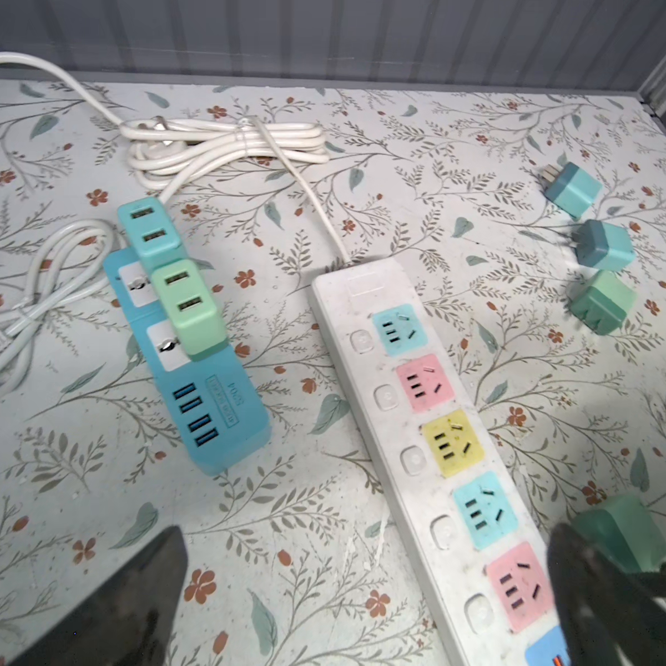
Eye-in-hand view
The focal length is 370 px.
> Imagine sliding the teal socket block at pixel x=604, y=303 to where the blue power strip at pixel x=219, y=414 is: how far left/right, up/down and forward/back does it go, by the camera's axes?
Left 12 inches, then down 3 inches, then back 4 inches
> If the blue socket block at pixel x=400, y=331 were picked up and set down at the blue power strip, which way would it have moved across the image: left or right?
Left
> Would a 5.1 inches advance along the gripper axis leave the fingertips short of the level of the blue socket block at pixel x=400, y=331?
Yes
